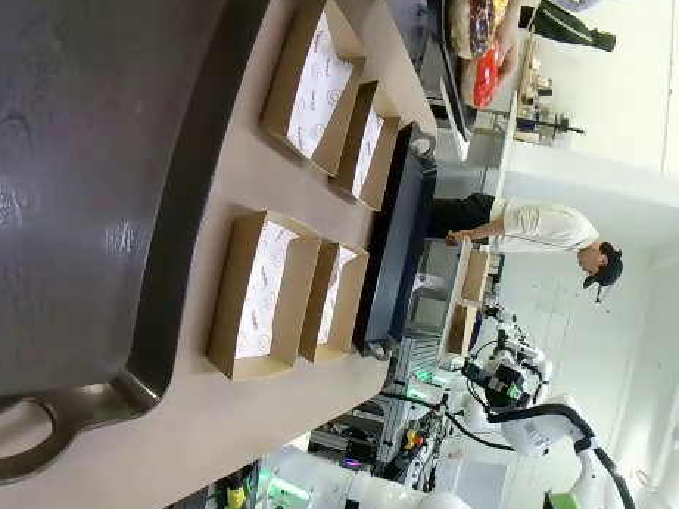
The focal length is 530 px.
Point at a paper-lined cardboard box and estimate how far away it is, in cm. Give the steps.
Pixel: (261, 310)
Edges: (246, 377), (280, 214)
Size in pixels = √((280 - 246)² + (377 - 214)²) = 167 px
Actual size ≈ 16.2 cm
Distance from the camera = focal length × actual size / size in pixels = 530 × 16.2 / 167 = 51.4 cm
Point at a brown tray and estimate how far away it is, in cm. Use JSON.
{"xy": [96, 80], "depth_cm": 23.5}
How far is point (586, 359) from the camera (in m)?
4.554
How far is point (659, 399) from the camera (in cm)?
411.5
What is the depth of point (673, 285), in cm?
420.4
